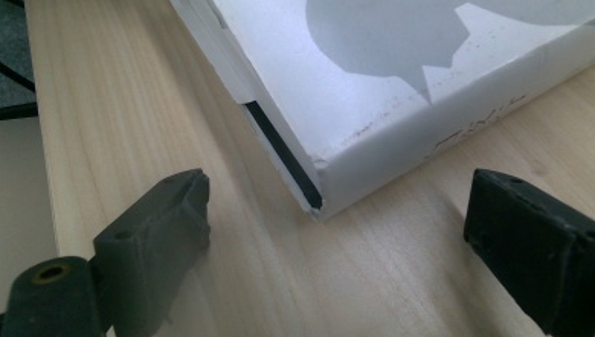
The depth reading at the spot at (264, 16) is 84 millimeters.
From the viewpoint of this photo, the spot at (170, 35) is 151 millimeters away.
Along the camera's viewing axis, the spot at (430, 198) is 107 millimeters out.
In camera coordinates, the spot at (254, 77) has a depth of 82 millimeters.
